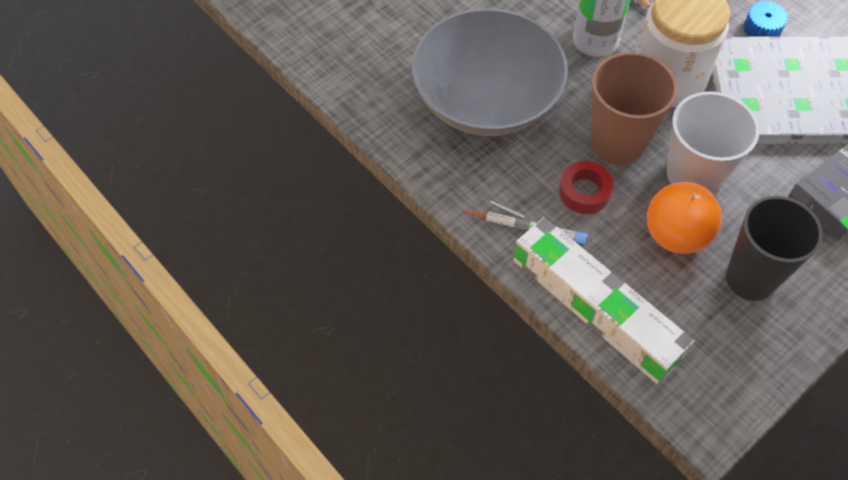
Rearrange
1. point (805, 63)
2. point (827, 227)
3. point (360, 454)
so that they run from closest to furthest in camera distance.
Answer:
point (827, 227), point (805, 63), point (360, 454)

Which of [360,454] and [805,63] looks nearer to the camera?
[805,63]

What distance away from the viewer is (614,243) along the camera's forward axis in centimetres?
95.7

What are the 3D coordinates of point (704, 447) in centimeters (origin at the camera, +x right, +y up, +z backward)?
(25.4, -18.8, -85.0)

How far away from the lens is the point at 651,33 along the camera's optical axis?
38.31 inches

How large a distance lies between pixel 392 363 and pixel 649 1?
28.22 inches

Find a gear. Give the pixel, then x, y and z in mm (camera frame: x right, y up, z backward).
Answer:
(765,20), at (391, 251, -1077)

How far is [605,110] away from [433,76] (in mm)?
209

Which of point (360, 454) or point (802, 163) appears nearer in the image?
point (802, 163)

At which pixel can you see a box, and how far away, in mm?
(602, 300), 879 mm

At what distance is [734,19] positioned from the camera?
110.9cm

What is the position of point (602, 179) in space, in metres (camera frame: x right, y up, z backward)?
(0.185, 0.063, -0.973)

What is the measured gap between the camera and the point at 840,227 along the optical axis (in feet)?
3.097

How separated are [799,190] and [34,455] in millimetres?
1176

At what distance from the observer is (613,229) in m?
0.965

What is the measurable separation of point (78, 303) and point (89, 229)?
79.4cm

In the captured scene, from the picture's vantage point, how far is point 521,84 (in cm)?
105.3

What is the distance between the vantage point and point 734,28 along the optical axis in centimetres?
110.2

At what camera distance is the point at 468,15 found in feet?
3.415
